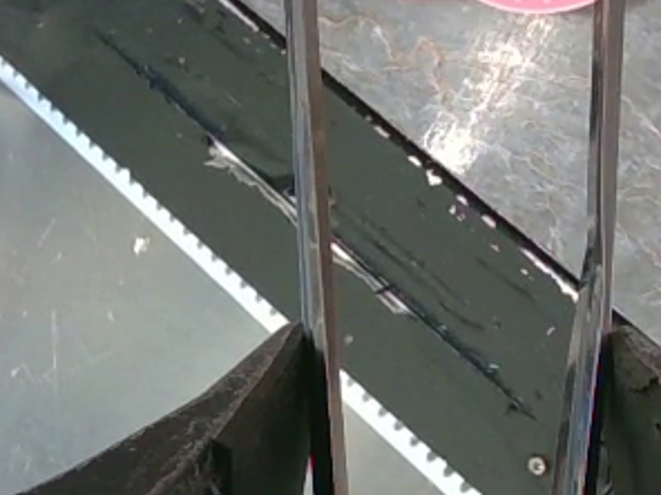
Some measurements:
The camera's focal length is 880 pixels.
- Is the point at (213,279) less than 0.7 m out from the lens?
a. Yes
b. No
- a.
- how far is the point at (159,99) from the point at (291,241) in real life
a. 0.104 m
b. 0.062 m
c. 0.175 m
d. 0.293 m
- a.
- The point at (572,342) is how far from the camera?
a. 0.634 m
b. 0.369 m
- b.
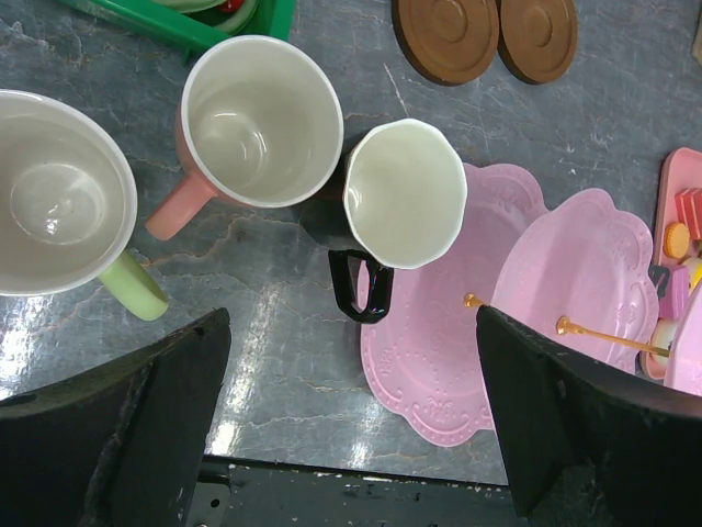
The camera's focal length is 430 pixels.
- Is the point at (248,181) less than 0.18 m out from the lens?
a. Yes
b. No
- b.
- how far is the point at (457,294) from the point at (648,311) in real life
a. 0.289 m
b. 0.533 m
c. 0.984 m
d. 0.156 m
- d.
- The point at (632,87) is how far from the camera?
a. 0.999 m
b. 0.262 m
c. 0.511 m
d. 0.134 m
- c.
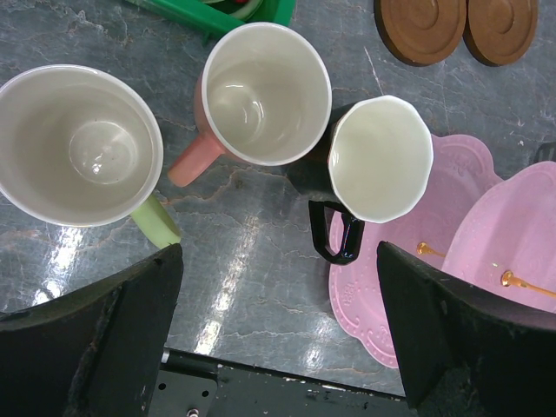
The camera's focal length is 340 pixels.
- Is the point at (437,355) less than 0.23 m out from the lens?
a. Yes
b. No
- a.
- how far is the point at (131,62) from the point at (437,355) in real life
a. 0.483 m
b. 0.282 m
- b.
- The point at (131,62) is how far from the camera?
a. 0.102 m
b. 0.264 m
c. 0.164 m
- b.
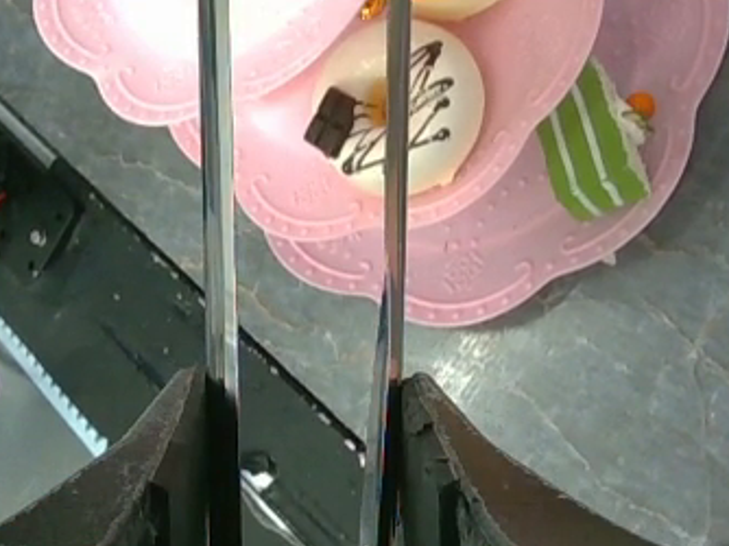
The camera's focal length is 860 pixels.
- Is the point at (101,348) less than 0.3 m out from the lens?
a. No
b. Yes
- a.
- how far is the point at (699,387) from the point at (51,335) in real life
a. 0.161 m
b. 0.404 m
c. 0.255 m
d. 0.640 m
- b.
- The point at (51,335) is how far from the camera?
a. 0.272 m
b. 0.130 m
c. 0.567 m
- c.
